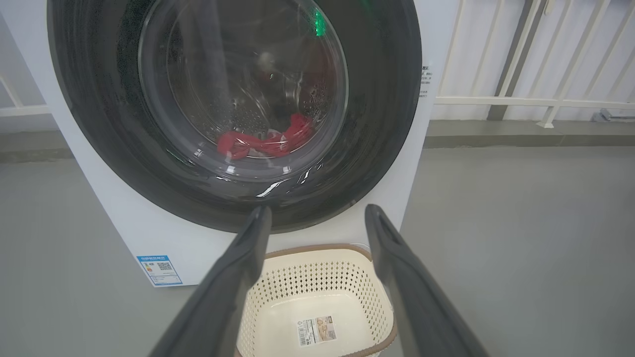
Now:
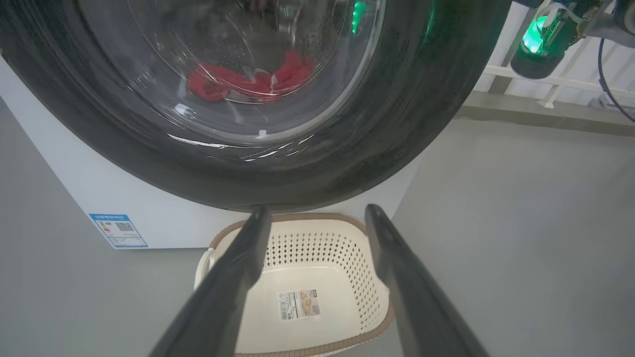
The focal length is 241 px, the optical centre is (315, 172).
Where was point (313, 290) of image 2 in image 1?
[329, 317]
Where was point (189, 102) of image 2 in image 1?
[219, 156]
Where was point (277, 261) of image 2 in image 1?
[294, 291]
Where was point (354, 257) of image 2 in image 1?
[363, 283]
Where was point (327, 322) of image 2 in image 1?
[342, 344]
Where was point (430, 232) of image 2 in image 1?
[438, 257]
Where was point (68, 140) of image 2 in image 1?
[128, 196]
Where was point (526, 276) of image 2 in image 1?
[537, 294]
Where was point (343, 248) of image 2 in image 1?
[353, 275]
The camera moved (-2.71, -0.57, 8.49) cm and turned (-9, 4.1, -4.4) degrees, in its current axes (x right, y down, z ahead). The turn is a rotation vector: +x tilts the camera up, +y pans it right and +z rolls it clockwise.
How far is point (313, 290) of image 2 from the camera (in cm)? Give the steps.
Same point in image 1: (329, 317)
Lens distortion: small
Without the rotation = (329, 317) rotated by (9, -4.1, 4.4) degrees = (302, 270)
Disparity in y = 270 - 290 = -20 px
Pixels from centre = 270 - 172 = 98 px
Depth = (focal length * move down - pixels from centre * move ahead) / disparity = (241 * (-0.57) - 98 * 8.49) / (-20) = (-137.37 - 832.02) / (-20) = -969.39 / (-20) = 48.5 cm
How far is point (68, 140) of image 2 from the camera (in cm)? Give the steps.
Same point in image 1: (128, 196)
Lens distortion: too large to triangulate
Depth by eye ≈ 32.2 cm
